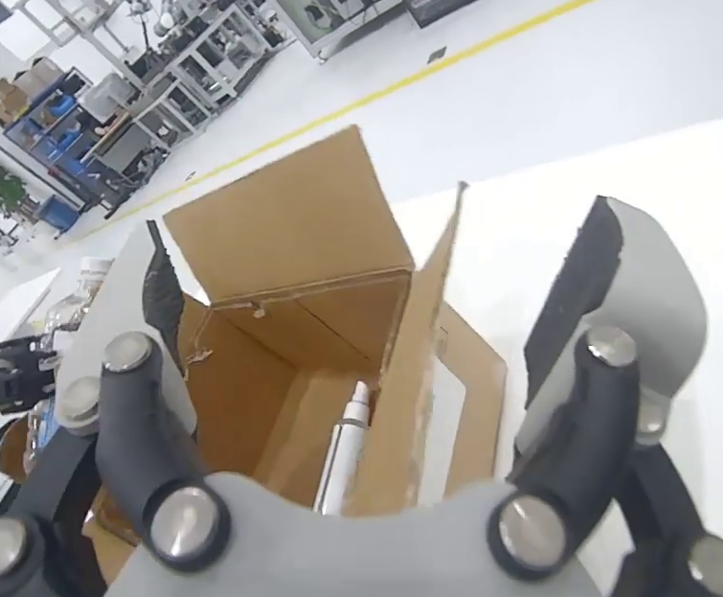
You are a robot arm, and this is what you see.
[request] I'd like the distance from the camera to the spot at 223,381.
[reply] 56 cm
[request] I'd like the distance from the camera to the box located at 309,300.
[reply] 45 cm
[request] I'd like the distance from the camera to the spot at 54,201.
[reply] 591 cm
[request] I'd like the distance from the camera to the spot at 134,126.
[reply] 518 cm
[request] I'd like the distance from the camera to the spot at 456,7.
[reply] 249 cm
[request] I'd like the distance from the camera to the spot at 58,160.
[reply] 531 cm
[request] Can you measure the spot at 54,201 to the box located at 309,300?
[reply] 688 cm
